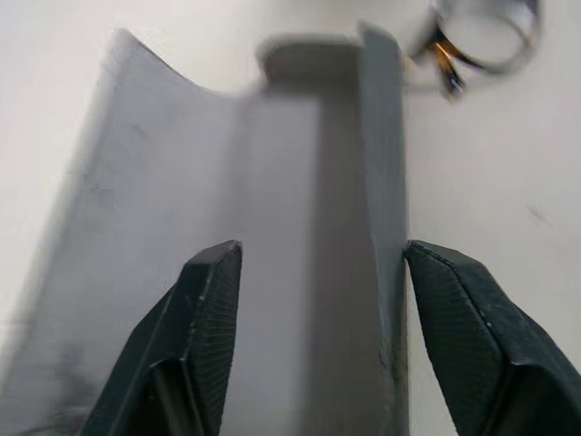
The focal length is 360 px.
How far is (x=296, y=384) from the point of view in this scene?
0.11 meters

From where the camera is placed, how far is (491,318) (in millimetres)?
63

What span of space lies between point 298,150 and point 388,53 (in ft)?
0.16

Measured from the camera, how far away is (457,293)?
7.1 centimetres

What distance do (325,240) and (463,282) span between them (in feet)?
0.21

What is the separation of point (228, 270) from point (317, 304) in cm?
4.3

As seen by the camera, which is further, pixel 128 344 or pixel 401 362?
pixel 401 362

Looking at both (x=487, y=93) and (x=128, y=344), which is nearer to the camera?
(x=128, y=344)

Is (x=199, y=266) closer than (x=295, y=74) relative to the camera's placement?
Yes

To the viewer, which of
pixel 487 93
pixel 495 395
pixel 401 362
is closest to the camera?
pixel 495 395

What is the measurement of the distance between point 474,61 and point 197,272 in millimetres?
149

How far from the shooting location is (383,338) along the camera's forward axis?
9.3 centimetres

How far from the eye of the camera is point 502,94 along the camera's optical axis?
0.482ft

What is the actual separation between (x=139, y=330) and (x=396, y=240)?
7.1 cm

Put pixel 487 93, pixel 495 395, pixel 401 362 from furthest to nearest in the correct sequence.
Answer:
1. pixel 487 93
2. pixel 401 362
3. pixel 495 395

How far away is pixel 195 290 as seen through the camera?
7.1cm

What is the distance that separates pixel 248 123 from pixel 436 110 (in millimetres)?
81

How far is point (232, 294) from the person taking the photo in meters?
0.09

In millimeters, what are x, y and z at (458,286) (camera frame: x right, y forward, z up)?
(33, 71, -14)

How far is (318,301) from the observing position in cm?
12.1

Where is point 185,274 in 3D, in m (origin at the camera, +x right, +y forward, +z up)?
(-0.022, 0.076, -0.012)

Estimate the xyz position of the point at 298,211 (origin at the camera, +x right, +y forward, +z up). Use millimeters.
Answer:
(3, 140, 2)

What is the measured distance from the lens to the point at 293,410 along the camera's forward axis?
0.11 m
